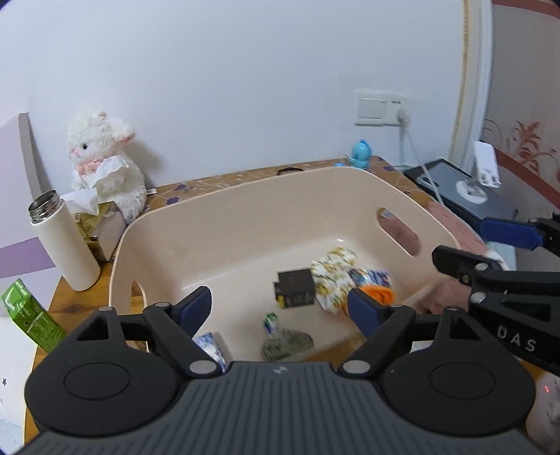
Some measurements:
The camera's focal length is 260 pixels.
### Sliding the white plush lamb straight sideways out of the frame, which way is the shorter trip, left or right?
left

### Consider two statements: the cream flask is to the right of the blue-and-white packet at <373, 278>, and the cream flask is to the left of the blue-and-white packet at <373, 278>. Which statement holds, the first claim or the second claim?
the second claim

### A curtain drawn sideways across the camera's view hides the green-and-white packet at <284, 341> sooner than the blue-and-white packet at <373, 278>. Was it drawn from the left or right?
left

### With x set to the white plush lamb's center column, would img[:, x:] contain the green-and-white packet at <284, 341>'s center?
yes

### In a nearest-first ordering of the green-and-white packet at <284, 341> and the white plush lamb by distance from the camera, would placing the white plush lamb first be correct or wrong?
wrong

